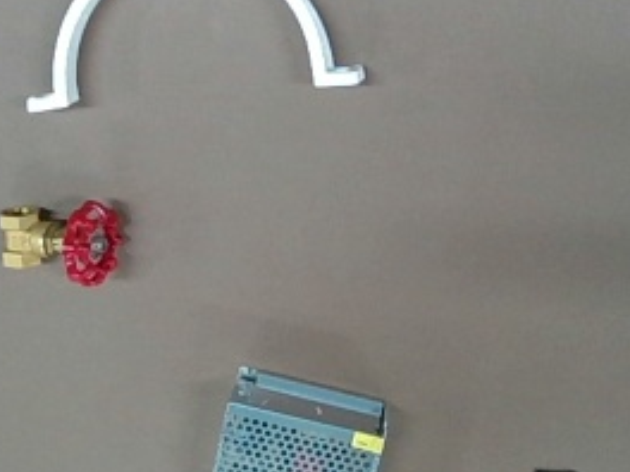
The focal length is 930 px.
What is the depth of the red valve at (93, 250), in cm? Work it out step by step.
True size ~ 5.0 cm
Edge pixels: (93, 201), (93, 284)
Size in pixels = 284 - 201 = 83 px
Distance from the camera = focal length * true size / size in pixels = 930 * 5.0 / 83 = 56.0 cm
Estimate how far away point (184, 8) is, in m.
0.551
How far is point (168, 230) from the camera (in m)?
0.582
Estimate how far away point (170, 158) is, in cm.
57.3
